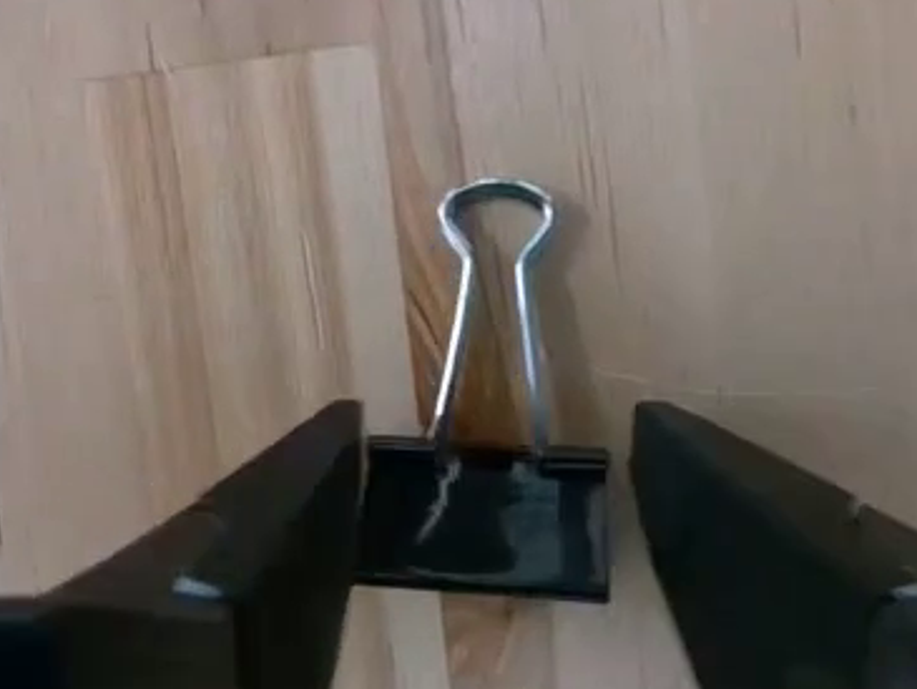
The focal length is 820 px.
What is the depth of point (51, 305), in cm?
12.3
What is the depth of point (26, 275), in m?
0.123
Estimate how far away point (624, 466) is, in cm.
12.0
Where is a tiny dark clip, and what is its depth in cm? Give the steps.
Position in the image: (481, 516)
Opposite edges: (482, 591), (509, 182)
Size in pixels = sqrt((509 - 482)^2 + (591 - 182)^2) = 410 px
True size: about 5.8 cm
Distance from the camera = focal length * true size / size in pixels = 820 * 5.8 / 410 = 11.6 cm
